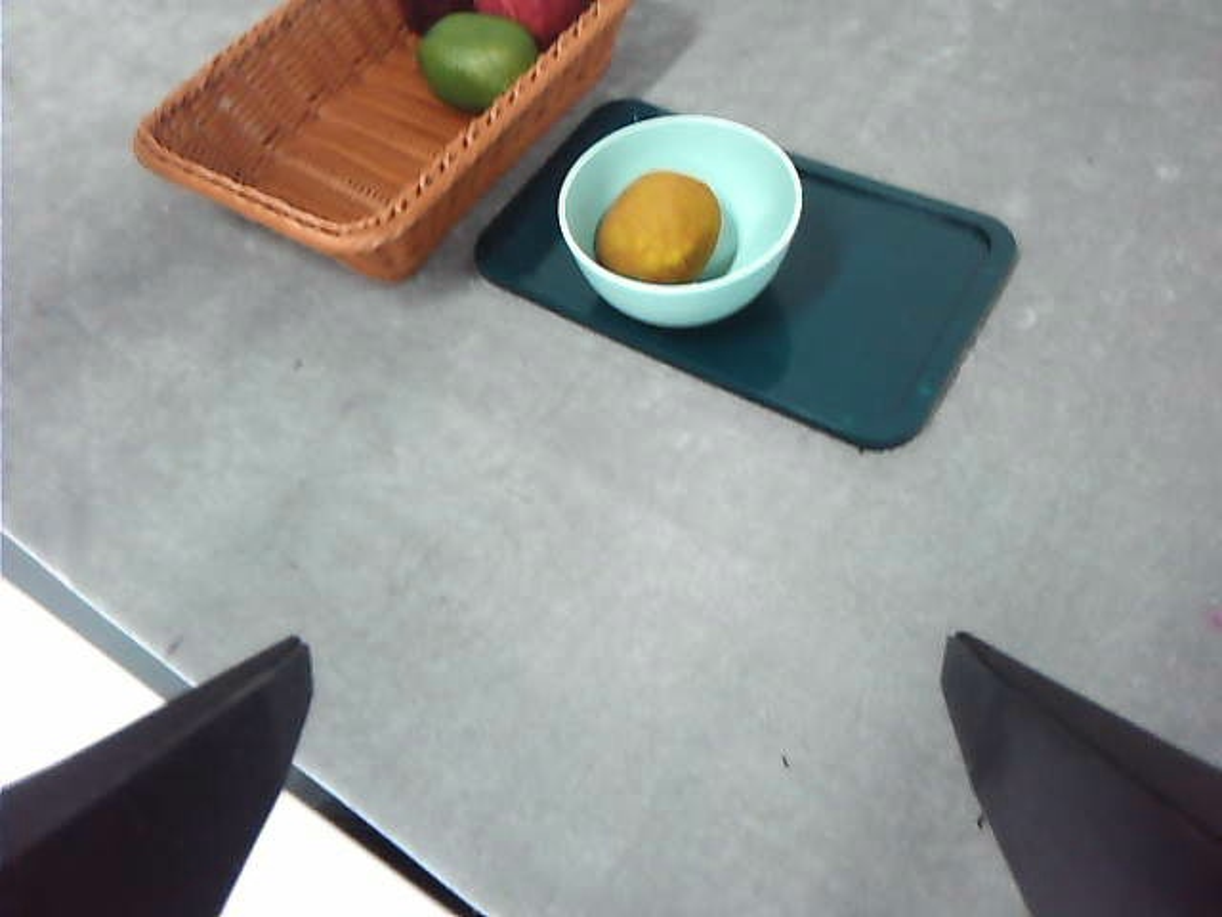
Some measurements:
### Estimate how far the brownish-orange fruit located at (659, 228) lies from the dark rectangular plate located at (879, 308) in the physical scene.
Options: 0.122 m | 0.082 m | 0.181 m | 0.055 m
0.122 m

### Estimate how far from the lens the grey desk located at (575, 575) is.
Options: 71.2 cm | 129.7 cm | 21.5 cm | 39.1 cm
39.1 cm

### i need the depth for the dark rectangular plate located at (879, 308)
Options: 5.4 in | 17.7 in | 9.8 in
17.7 in

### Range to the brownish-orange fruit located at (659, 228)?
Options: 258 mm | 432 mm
432 mm

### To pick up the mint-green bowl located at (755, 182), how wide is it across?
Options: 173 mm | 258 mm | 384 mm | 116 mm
116 mm

